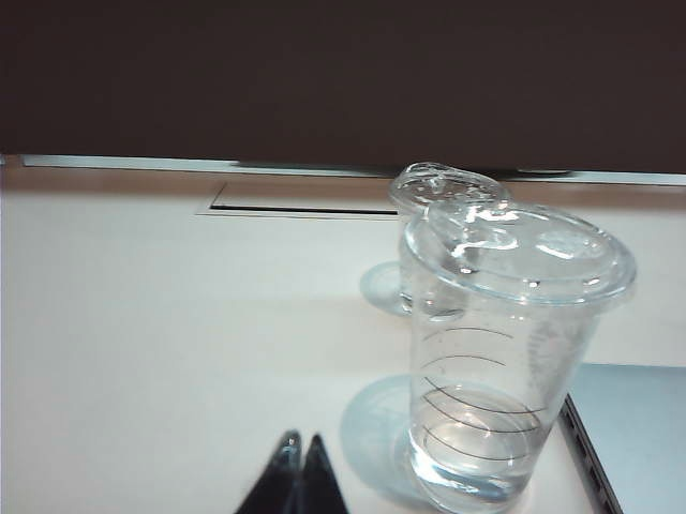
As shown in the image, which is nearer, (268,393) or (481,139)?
(268,393)

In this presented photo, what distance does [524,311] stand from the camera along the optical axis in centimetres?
17.7

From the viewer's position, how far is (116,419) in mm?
306

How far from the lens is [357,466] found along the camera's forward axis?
0.28 metres

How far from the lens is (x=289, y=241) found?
0.53 metres

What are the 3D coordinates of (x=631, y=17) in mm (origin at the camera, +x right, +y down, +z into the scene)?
(336, -290, 586)

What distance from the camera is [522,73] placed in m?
0.62

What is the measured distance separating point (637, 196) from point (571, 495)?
546 millimetres

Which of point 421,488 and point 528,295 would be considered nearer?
point 528,295

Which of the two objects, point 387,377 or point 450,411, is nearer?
point 450,411

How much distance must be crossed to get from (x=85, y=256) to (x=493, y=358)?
0.44 meters

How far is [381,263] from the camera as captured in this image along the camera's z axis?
0.49 metres

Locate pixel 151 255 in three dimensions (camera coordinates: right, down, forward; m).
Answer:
(-0.203, -0.003, 0.495)

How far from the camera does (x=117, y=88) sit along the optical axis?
65.2 centimetres

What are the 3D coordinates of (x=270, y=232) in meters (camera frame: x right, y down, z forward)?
(-0.092, -0.029, 0.549)

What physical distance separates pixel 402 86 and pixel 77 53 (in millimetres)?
422

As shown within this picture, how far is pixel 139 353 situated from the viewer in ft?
1.18

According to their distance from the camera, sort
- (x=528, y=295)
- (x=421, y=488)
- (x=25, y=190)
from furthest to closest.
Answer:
(x=25, y=190)
(x=421, y=488)
(x=528, y=295)

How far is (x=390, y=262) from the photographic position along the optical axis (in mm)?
495

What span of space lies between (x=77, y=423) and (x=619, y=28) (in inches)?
27.10

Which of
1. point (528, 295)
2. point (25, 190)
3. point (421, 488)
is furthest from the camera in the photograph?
point (25, 190)

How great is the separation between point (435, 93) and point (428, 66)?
0.116ft

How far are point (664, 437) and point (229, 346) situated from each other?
28.9 cm
